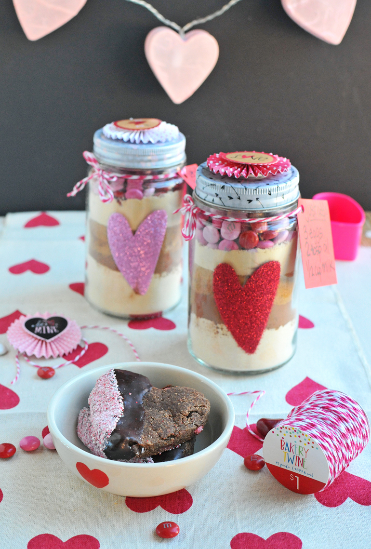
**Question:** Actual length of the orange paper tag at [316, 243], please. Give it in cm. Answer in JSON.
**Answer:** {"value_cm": 6.3}

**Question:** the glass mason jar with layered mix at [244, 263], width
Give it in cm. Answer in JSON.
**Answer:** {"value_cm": 7.6}

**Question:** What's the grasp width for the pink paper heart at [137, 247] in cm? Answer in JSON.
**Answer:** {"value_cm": 4.0}

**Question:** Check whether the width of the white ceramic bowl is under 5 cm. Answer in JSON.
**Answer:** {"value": false}

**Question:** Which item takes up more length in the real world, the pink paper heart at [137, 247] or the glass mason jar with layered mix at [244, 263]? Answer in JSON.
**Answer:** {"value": "glass mason jar with layered mix"}

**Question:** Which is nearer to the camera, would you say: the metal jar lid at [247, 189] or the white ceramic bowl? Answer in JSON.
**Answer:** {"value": "white ceramic bowl"}

